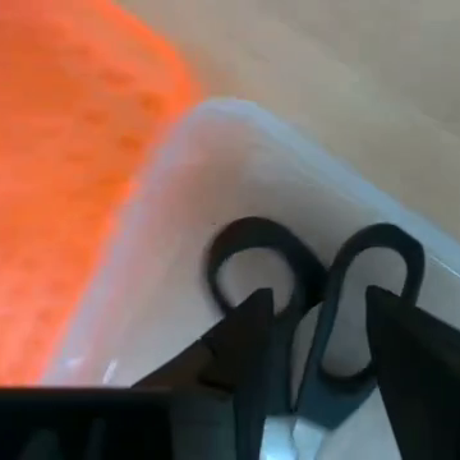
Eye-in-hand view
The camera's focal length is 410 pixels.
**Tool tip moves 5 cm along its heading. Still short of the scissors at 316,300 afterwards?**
no

